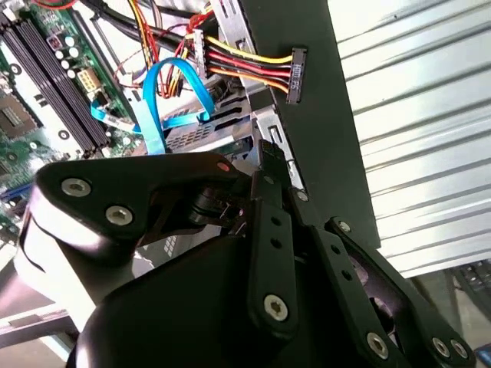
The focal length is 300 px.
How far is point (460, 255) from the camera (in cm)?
44.9
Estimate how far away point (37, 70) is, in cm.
29.6
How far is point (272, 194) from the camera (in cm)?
11.4
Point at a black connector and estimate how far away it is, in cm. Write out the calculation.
Position in the image: (299, 54)
Edge pixels: (293, 103), (299, 48)
Apparent size = √((299 - 293)² + (103 - 48)²) = 55 px
Actual size ≈ 2.4 cm
Depth = focal length × actual size / apparent size = 300 × 2.4 / 55 = 13.1 cm
